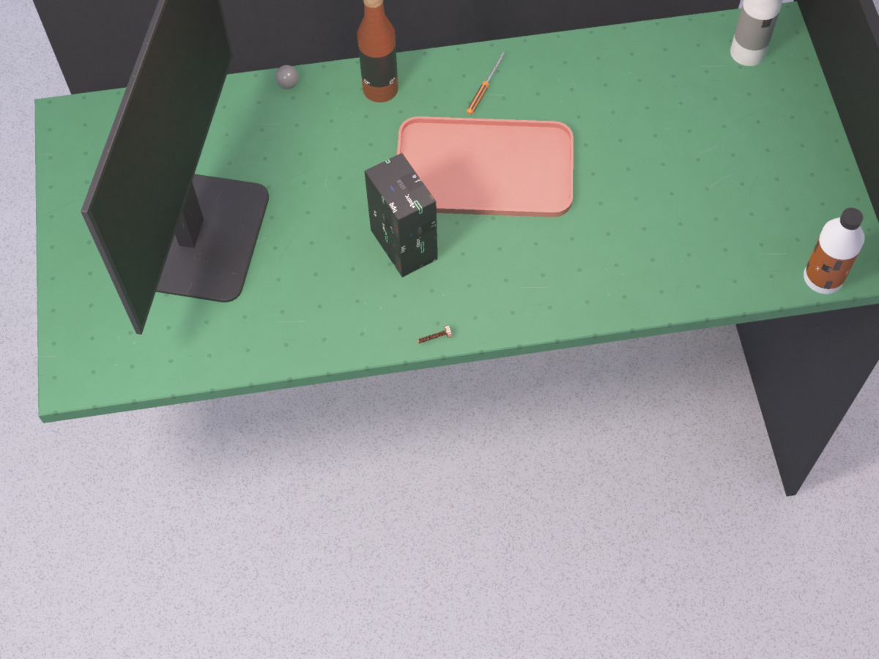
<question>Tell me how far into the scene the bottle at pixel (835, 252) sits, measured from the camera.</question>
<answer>6.4 feet</answer>
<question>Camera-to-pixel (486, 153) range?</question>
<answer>7.1 feet</answer>
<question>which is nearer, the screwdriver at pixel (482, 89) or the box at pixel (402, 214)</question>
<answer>The box</answer>
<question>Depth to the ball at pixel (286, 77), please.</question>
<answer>7.2 feet</answer>
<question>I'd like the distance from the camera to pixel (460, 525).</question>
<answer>9.0 feet</answer>
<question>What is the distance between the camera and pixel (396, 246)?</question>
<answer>6.5 feet</answer>
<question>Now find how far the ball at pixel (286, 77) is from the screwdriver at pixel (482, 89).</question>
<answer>1.1 feet</answer>
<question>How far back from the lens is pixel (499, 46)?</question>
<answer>7.5 feet</answer>
